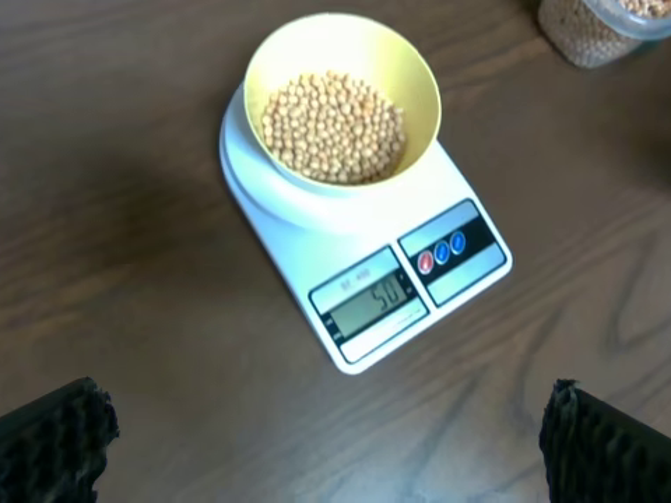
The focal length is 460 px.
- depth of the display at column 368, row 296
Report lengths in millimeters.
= 305
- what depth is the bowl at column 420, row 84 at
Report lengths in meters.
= 0.295
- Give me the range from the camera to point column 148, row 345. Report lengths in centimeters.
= 29.5
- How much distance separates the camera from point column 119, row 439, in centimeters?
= 27.8
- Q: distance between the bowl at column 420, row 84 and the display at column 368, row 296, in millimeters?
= 143
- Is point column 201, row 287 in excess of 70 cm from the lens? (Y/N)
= N
